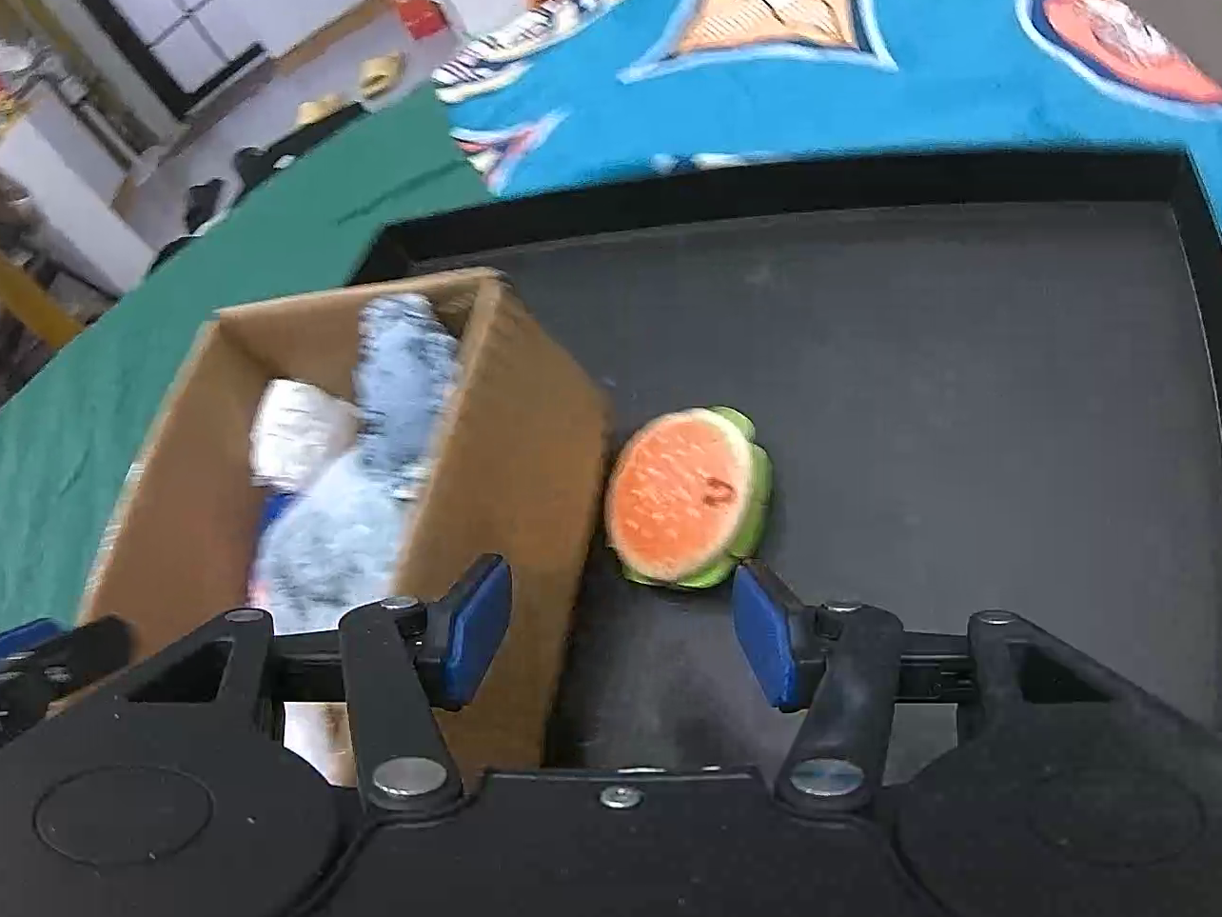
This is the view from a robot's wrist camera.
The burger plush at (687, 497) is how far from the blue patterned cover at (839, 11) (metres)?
0.355 metres

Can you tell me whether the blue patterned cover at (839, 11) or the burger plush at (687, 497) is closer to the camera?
the burger plush

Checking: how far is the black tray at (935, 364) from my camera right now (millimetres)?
241 millimetres

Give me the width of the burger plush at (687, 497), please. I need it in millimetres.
54 millimetres

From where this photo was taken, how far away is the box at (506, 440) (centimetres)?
19.6 centimetres

